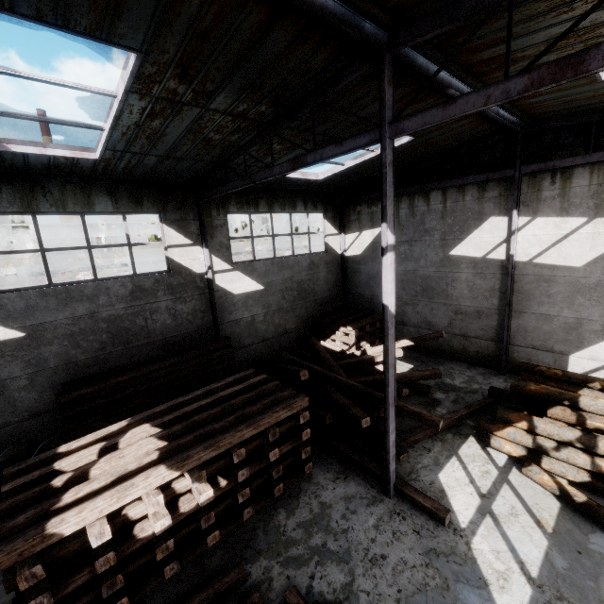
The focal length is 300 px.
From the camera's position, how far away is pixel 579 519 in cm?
583

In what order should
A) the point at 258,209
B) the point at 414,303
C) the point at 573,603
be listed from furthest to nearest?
the point at 414,303, the point at 258,209, the point at 573,603

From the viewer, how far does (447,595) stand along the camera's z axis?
4789 mm

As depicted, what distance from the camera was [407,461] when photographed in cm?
759

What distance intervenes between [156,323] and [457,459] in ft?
32.9

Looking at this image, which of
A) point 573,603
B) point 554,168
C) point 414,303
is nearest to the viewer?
point 573,603

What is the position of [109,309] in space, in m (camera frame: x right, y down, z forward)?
(-6.15, 0.23, 9.62)

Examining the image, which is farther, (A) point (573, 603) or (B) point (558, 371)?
(B) point (558, 371)

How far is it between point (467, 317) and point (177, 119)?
1200 cm

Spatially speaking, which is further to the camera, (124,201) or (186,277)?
(186,277)

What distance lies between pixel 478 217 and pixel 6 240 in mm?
52743

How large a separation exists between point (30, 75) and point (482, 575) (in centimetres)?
1088

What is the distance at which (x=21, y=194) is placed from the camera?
316 inches

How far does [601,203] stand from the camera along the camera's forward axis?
29.1 ft

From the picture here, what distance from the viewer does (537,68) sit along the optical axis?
140 inches

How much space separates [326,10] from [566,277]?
1056 cm

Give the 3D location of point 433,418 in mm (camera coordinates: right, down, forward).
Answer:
(3218, 2849, 7383)

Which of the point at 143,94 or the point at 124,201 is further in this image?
the point at 124,201

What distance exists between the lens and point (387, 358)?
19.3ft

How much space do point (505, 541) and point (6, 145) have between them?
42.4 feet

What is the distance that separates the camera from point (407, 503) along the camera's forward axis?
6.44 meters

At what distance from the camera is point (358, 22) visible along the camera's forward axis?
172 inches

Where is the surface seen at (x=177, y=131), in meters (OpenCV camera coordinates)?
(-2.88, -3.95, 7.00)
